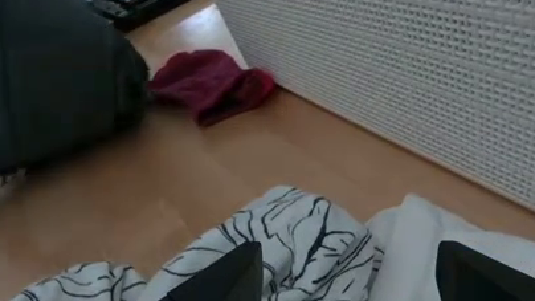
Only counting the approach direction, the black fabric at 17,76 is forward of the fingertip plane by 21.1 cm.
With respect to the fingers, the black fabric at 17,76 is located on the left.
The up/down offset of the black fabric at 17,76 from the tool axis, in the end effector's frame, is 2.1 cm up.
